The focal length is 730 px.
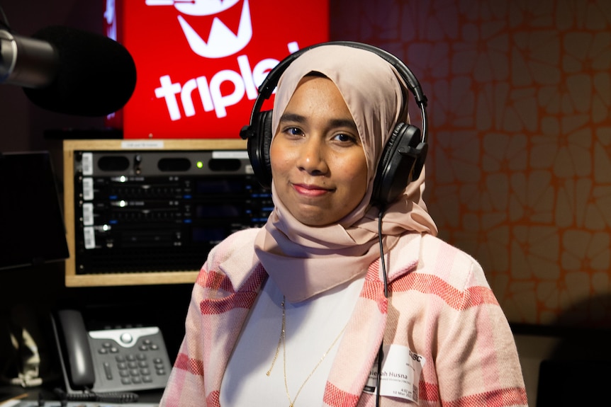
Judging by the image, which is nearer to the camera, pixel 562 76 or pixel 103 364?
pixel 103 364

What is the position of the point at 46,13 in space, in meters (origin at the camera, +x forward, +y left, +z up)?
(2.28, 0.81, 0.60)

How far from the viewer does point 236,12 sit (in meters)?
1.91

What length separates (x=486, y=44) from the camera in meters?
2.49

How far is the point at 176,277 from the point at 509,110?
1286mm

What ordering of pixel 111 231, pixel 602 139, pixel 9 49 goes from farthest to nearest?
pixel 602 139 > pixel 111 231 > pixel 9 49

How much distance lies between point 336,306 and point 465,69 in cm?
151

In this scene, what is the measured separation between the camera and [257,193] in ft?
6.66

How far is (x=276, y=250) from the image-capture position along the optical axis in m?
1.32

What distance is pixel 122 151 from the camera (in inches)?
76.1

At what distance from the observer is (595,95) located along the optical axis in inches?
95.9

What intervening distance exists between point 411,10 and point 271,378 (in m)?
1.68

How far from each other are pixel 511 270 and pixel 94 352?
55.9 inches

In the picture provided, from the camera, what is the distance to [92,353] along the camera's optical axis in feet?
6.48

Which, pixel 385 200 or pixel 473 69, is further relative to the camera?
pixel 473 69

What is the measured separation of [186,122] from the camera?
1.96 metres

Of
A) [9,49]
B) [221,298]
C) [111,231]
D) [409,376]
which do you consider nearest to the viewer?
[9,49]

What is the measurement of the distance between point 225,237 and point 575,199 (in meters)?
1.24

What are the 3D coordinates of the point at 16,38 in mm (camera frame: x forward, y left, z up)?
(828, 328, 188)

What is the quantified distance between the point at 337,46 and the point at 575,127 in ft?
4.76

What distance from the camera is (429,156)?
2.56 meters

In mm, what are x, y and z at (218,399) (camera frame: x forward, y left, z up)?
(1280, 152, -345)

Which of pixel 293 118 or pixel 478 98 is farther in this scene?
pixel 478 98
